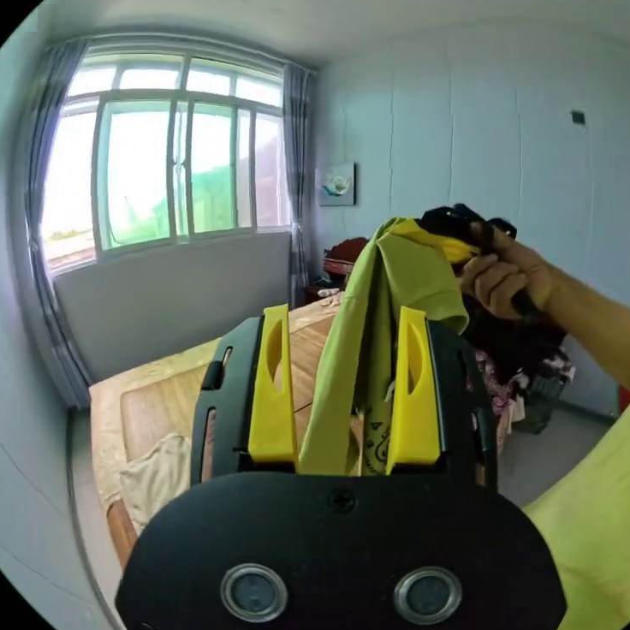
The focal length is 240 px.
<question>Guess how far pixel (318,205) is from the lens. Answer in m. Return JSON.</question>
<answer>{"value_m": 2.619}</answer>
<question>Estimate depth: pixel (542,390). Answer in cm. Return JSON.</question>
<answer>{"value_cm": 111.7}</answer>
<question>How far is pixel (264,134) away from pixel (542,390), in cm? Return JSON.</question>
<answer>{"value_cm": 345.6}</answer>
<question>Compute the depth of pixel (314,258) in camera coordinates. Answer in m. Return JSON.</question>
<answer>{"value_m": 2.914}</answer>
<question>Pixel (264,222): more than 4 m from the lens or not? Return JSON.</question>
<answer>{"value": false}</answer>
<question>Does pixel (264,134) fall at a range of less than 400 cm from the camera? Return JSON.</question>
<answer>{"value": true}</answer>
